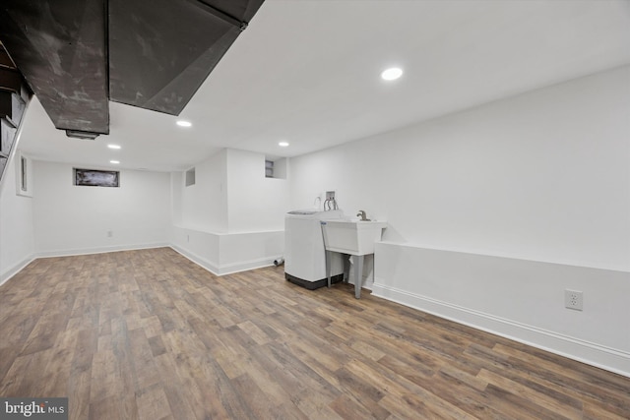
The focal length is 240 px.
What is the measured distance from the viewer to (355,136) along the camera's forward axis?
3342mm

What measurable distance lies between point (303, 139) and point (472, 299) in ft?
9.18

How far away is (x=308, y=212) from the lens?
3.33 metres

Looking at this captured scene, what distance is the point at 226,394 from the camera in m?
1.40

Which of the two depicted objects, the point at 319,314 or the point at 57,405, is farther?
the point at 319,314

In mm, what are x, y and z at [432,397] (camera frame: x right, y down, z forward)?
(688, 1099, 1381)

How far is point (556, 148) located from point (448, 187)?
88 cm

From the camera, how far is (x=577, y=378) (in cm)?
154

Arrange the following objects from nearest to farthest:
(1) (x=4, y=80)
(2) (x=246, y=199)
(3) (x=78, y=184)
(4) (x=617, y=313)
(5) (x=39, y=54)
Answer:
(5) (x=39, y=54)
(1) (x=4, y=80)
(4) (x=617, y=313)
(2) (x=246, y=199)
(3) (x=78, y=184)

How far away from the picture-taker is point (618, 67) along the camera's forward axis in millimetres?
1708

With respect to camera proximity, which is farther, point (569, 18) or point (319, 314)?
point (319, 314)

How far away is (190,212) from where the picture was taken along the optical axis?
5.68 m

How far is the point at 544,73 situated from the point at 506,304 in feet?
6.10

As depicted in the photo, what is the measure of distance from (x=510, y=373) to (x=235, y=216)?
3.77m

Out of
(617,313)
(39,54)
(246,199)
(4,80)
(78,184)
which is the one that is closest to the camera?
(39,54)

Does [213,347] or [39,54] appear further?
[213,347]

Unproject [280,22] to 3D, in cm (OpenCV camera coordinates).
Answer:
(-19, -101, 126)

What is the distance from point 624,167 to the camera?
1.69 m

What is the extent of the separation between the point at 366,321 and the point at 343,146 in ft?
8.37

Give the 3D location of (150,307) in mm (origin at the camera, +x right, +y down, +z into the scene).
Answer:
(-1823, 1078, 2611)

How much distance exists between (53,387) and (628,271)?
3762 millimetres

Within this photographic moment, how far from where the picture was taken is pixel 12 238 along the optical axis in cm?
389

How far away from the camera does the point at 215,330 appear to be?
7.04 ft
